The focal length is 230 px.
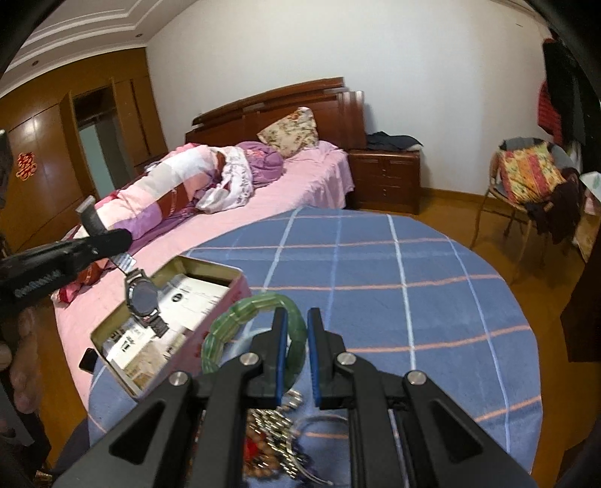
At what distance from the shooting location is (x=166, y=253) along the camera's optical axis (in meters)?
0.78

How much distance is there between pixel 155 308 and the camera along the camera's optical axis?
17.5 cm

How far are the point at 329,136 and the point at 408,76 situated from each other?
0.88 m

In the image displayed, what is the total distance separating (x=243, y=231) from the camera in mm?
443

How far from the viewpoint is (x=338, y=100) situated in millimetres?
1458

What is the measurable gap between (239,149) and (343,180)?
0.71m

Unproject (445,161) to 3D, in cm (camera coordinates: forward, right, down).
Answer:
(151.9, 129.3, -80.5)

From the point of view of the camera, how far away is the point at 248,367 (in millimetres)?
70

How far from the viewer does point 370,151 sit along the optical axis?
4.881ft

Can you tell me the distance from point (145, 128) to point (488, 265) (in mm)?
3488

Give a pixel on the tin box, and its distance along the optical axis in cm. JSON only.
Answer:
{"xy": [225, 276], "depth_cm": 30.3}

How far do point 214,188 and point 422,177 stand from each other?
1.69 m

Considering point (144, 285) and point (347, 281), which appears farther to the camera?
point (347, 281)

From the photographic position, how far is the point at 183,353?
20.5 centimetres

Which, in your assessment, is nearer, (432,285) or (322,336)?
(322,336)

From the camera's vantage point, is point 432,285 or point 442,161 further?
point 442,161

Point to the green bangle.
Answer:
(244, 311)

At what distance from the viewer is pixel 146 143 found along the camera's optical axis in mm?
2351

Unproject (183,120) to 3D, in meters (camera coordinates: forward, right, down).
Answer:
(2.328, -1.389, -1.737)
